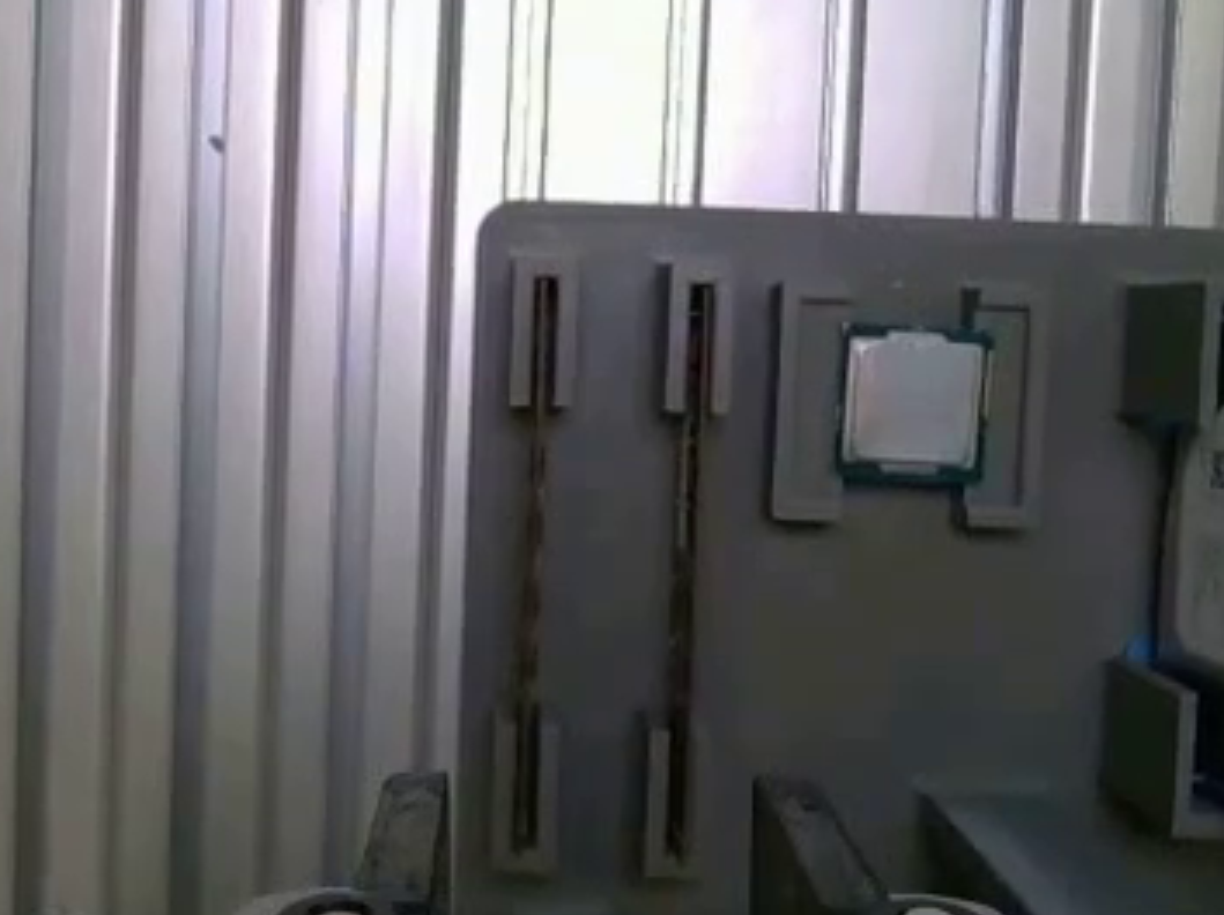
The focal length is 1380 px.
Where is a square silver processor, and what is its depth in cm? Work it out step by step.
Pixel: (906, 379)
Endpoints: (909, 474), (917, 329)
Apparent span = sqrt((917 - 909)^2 + (474 - 329)^2) = 145 px
Physical span ≈ 3.5 cm
Distance from the camera = focal length * physical span / apparent span = 1380 * 3.5 / 145 = 33.3 cm
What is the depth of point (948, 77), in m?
0.341
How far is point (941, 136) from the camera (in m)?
0.341
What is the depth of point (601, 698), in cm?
33.9
